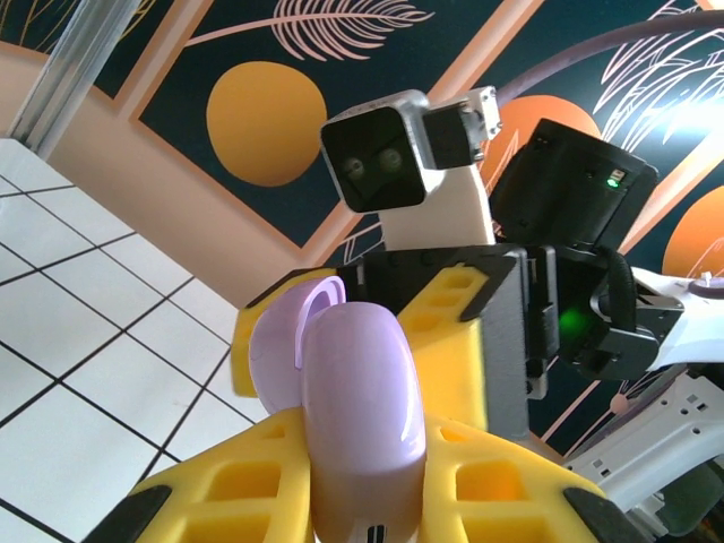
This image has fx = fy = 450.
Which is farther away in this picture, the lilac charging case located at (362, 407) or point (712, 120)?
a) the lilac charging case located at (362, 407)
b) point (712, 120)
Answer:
b
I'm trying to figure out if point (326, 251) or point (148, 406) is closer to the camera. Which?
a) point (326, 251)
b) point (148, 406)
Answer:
b
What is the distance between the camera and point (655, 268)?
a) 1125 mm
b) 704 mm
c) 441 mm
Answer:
b
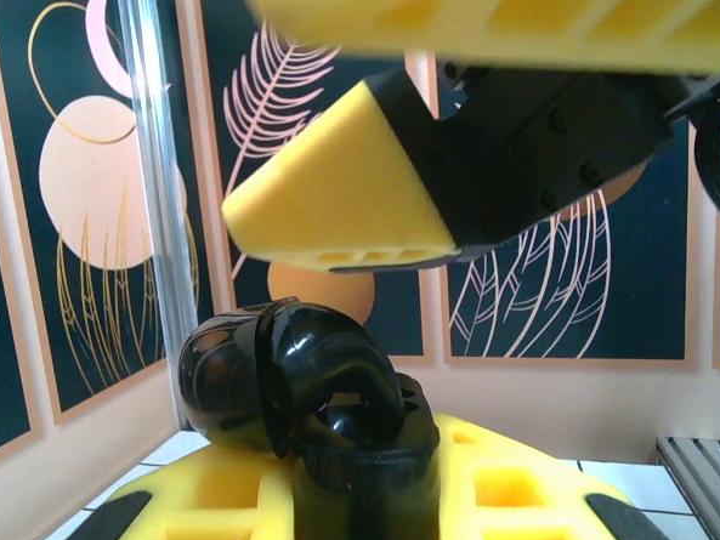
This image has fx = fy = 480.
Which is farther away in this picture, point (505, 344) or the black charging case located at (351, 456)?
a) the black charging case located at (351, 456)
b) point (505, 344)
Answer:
b
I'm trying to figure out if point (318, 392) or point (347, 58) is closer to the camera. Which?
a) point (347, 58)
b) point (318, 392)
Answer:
b
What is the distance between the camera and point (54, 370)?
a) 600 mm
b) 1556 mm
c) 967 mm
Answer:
a
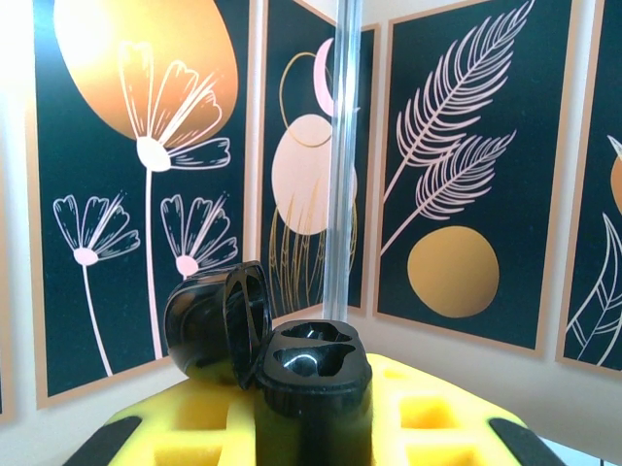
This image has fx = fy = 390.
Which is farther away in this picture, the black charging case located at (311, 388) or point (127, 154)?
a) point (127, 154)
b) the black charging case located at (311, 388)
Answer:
a
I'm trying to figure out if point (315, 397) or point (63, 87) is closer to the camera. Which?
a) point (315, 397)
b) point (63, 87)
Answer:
a
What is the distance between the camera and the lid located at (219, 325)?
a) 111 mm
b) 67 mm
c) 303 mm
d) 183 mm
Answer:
b
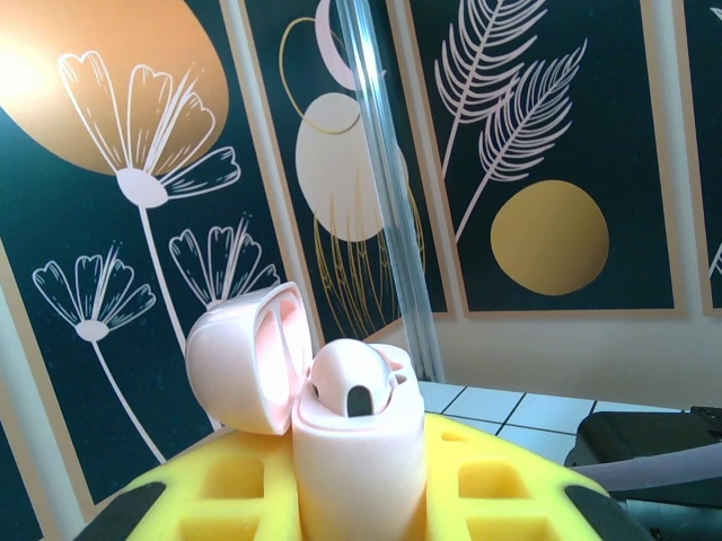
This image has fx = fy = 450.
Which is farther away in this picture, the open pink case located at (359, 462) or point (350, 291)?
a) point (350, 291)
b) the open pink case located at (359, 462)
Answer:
a
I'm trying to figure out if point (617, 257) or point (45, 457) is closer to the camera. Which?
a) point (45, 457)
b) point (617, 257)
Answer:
a
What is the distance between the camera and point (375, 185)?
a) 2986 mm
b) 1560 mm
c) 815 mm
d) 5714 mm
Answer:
c
